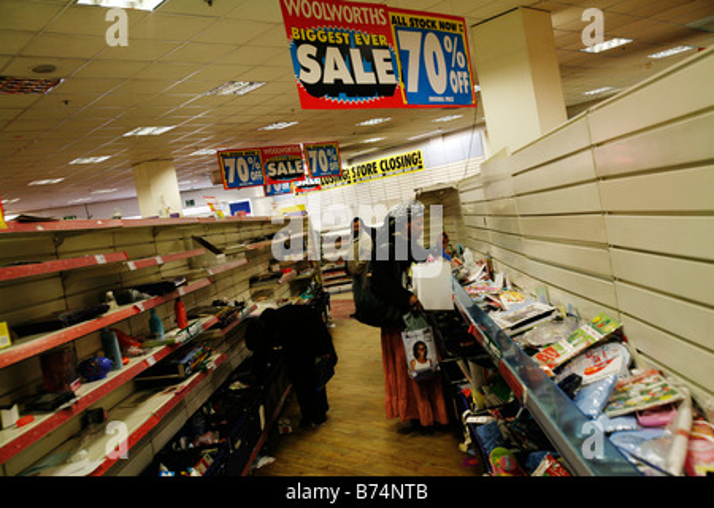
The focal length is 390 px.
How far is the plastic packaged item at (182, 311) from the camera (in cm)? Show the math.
Opposite edges: (178, 297), (182, 329)
Real size ~ 28.5 cm
Size in pixels = sqrt((182 - 178)**2 + (329 - 297)**2) = 32 px
Distance = focal length * real size / size in pixels = 390 * 28.5 / 32 = 347.3 cm
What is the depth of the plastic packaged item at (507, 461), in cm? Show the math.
Opposite edges: (491, 473), (525, 473)
Real size ~ 18.5 cm
Size in pixels = 525 - 491 = 34 px
Distance = focal length * real size / size in pixels = 390 * 18.5 / 34 = 212.2 cm
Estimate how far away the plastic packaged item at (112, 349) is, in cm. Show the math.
Opposite edges: (105, 328), (118, 369)
Real size ~ 28.6 cm
Size in pixels = sqrt((118 - 105)**2 + (369 - 328)**2) = 43 px
Distance = focal length * real size / size in pixels = 390 * 28.6 / 43 = 259.4 cm
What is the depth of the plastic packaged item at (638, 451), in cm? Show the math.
Opposite edges: (609, 439), (670, 439)
Real size ~ 18.9 cm
Size in pixels = 670 - 609 = 61 px
Distance = focal length * real size / size in pixels = 390 * 18.9 / 61 = 120.8 cm
